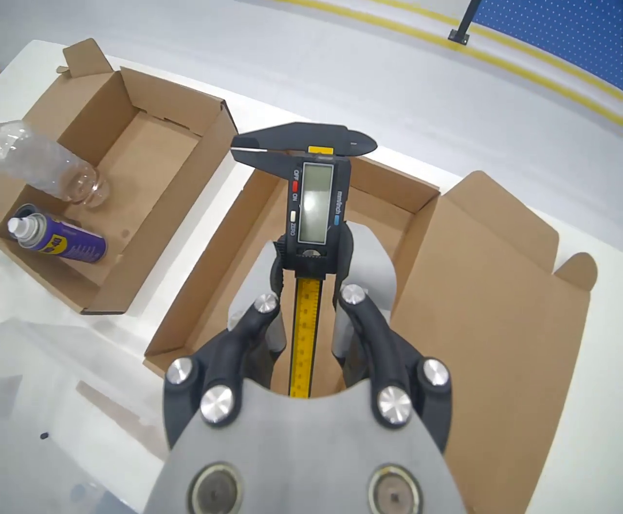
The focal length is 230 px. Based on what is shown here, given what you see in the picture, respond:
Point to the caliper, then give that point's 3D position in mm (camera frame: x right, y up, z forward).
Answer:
(315,209), at (2, 20, 123)

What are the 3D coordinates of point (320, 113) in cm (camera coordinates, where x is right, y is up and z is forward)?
(5.6, 81.9, 140.1)

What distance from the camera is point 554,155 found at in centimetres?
125.7

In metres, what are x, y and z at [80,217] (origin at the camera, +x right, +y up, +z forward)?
(-0.368, 0.047, 0.347)

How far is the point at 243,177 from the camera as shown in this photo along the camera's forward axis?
0.356 meters

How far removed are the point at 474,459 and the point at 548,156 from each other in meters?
1.757

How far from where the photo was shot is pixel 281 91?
1.447 metres

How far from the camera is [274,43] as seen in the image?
1550 mm

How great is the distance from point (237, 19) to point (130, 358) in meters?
2.298

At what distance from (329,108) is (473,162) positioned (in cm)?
89.2

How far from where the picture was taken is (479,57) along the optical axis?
146.9cm

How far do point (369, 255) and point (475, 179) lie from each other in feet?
0.810

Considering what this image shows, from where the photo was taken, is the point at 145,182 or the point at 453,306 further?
the point at 145,182

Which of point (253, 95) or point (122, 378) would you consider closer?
point (122, 378)

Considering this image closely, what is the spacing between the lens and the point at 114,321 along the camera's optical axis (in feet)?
1.008

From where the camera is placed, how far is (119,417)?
276 mm

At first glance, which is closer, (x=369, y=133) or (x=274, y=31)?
(x=369, y=133)

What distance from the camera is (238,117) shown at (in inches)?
15.22
